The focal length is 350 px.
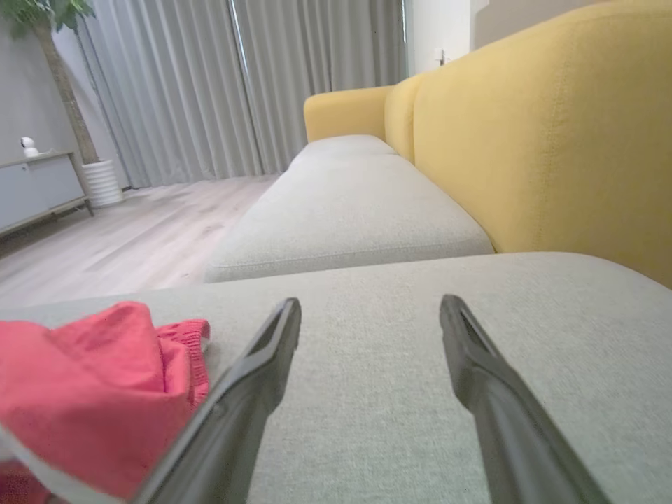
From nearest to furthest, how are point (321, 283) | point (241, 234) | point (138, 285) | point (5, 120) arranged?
point (321, 283)
point (241, 234)
point (138, 285)
point (5, 120)

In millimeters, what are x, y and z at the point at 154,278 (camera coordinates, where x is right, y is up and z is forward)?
(-763, -117, 1509)

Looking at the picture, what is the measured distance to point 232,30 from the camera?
3.387 meters

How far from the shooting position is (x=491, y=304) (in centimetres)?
32.5

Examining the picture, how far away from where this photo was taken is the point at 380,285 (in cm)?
38.8

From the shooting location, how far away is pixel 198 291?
449 millimetres

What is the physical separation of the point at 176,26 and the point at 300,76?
118.8cm

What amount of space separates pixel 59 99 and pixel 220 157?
4.447 ft

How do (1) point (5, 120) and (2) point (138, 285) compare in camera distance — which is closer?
(2) point (138, 285)

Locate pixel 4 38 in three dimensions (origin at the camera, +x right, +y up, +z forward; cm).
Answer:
(-242.0, 155.8, 267.2)

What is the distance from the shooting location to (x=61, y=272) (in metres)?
1.752

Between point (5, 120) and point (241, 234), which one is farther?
point (5, 120)

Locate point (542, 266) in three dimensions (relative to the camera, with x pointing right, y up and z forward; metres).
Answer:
(0.257, -0.017, 0.406)

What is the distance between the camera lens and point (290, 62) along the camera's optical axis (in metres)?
3.456

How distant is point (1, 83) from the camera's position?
2603mm

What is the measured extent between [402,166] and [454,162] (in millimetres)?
319

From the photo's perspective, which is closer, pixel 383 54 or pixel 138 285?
pixel 138 285

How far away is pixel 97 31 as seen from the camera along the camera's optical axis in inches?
135.37

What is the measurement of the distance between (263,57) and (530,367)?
3.829m

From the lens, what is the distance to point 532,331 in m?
0.279

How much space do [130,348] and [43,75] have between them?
385.3cm

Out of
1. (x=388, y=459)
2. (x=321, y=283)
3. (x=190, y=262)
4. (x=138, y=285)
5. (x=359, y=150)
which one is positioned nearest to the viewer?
(x=388, y=459)

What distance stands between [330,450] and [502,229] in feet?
1.810
